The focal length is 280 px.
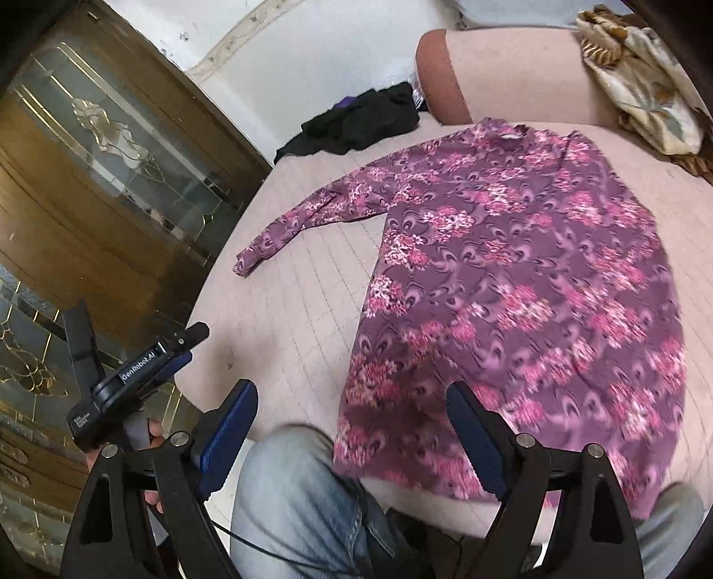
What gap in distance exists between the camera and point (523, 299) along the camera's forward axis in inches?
9.78

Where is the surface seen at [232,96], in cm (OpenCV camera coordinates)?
(-51.6, -90.1, 83.6)

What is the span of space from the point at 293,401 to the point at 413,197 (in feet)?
1.097

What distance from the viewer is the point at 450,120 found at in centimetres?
50.0

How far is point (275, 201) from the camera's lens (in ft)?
2.101

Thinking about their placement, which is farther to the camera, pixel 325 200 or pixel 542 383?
pixel 325 200

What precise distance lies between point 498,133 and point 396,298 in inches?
13.70

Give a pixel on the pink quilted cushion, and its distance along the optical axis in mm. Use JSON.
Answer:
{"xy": [290, 312], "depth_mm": 421}

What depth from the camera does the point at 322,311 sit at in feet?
1.271

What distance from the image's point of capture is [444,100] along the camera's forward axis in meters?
0.472

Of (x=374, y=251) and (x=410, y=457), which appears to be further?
(x=374, y=251)

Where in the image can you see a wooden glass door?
(112, 178)

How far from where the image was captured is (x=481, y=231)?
0.320 metres

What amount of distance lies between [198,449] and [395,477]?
0.234 meters

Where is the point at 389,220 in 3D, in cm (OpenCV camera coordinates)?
(5.1, -12.0, 36.7)

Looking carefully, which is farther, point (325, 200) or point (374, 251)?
point (325, 200)

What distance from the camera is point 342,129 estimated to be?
561 mm

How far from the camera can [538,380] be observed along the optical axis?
0.206m

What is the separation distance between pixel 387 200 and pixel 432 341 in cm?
24.2
